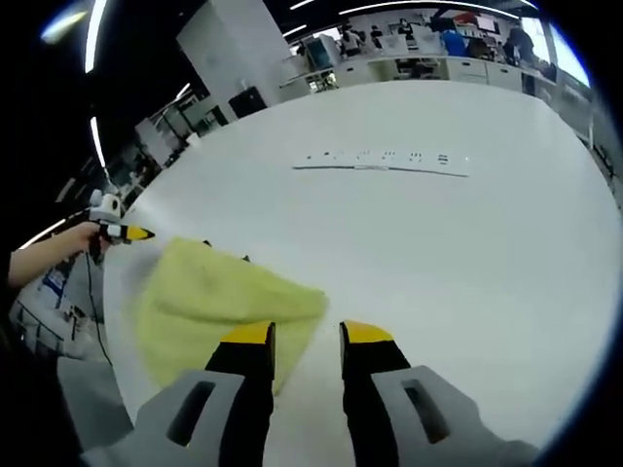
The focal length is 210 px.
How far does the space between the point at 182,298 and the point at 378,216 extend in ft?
0.946

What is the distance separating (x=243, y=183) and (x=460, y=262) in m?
0.406

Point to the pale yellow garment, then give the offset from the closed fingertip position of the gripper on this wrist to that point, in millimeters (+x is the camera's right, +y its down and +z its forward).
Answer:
(210, 302), offset (-131, 29, 99)

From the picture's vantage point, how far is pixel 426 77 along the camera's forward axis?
255.7cm

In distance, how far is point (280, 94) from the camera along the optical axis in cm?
233.2

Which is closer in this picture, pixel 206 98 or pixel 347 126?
pixel 347 126

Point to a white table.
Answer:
[438,253]

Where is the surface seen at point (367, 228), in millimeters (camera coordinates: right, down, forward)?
(65, -7, 217)

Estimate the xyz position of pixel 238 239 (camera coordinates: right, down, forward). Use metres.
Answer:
(-0.103, 0.008, 0.296)

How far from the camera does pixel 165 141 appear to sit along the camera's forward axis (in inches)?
169.43

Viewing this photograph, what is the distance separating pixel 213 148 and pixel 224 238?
0.742 metres

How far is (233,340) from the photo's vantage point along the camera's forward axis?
0.087 metres

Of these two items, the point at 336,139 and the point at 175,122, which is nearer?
the point at 336,139

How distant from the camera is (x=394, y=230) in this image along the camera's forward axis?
20.1 cm

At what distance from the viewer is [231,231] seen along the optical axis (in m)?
0.318

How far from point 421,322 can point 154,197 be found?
1.161 meters

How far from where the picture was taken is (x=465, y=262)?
0.477 ft

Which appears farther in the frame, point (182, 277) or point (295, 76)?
point (295, 76)

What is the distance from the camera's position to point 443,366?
10.5cm
